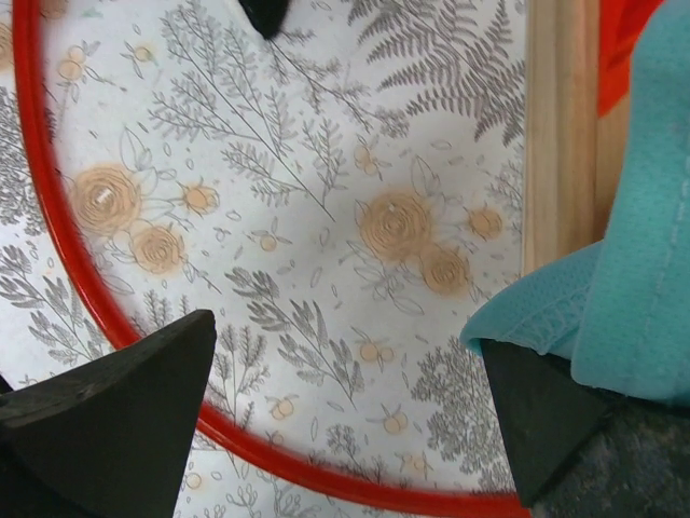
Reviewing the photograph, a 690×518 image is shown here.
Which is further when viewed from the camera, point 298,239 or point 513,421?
point 298,239

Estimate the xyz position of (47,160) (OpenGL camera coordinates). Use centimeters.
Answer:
(-17.1, 5.7, -26.8)

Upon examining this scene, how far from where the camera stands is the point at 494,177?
0.289 metres

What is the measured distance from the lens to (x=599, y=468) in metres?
0.078

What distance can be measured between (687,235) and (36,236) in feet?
0.998

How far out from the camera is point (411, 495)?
284 mm

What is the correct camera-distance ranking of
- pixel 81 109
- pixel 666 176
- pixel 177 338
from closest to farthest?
pixel 666 176 < pixel 177 338 < pixel 81 109

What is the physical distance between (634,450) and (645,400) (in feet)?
0.033

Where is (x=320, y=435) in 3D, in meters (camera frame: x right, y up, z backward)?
(-0.015, -0.107, -0.281)

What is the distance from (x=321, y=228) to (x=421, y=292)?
7.2 cm

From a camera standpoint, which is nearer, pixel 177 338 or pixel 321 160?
pixel 177 338

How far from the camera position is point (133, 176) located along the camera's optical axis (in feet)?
0.894

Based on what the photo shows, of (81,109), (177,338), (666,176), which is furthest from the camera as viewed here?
(81,109)

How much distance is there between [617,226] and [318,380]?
230mm

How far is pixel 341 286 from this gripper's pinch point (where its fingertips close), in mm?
133

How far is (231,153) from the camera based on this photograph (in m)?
0.277

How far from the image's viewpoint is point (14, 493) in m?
0.063

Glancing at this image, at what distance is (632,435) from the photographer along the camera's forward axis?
0.069 m

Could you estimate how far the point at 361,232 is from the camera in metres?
0.283

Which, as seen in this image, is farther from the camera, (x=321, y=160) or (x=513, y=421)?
(x=321, y=160)

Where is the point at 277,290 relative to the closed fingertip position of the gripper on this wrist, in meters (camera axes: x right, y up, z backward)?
(-0.041, 0.001, -0.130)

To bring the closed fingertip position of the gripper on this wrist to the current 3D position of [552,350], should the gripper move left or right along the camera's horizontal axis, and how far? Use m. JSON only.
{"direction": "right", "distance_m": 0.045}

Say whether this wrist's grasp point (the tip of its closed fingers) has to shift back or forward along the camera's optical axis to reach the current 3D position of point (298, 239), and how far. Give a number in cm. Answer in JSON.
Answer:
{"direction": "forward", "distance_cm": 13.1}

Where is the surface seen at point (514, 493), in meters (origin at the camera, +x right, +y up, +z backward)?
(0.107, -0.148, -0.290)

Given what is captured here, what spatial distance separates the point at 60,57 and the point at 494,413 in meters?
0.334

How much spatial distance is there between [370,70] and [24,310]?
9.72 inches

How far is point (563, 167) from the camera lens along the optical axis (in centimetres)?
24.4
